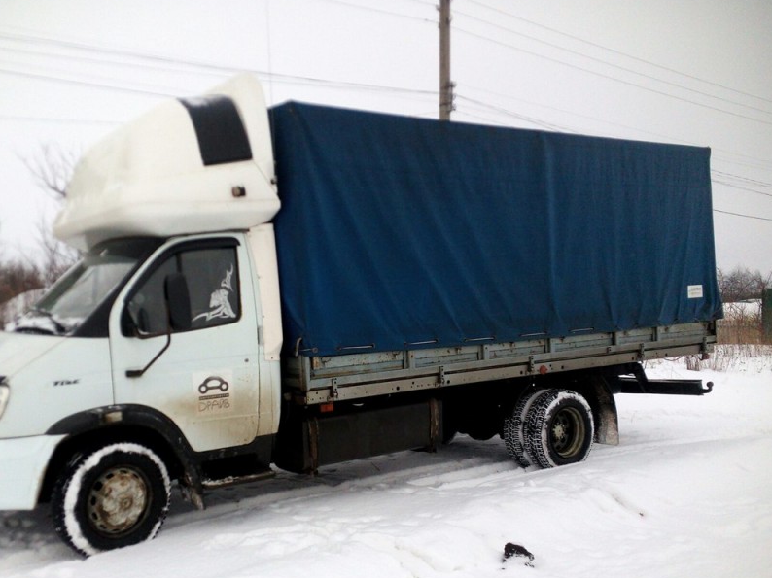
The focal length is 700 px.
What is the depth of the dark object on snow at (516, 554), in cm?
503.9
